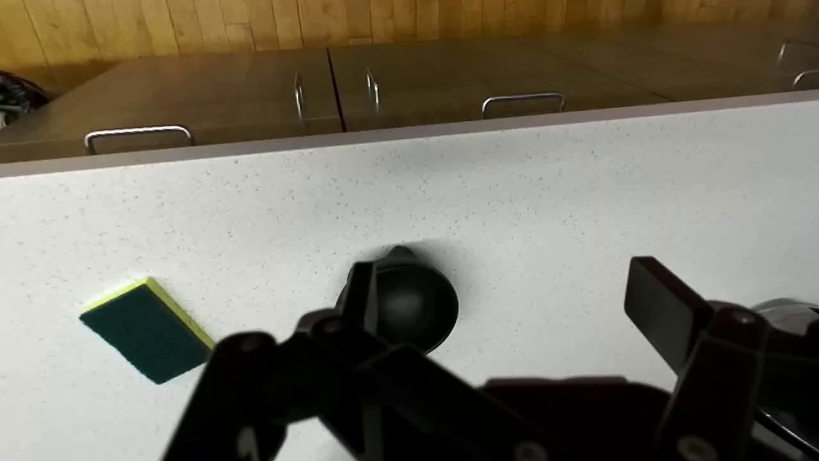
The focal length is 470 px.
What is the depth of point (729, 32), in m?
1.029
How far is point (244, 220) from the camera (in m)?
0.441
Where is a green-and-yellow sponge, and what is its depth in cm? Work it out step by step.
Pixel: (137, 319)
Edge pixels: (112, 294), (186, 371)
Apparent size = sqrt((186 - 112)^2 + (371 - 294)^2) = 107 px
Real size ≈ 10.8 cm
Distance = focal length * real size / apparent size = 470 * 10.8 / 107 = 47.4 cm
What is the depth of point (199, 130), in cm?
58.8
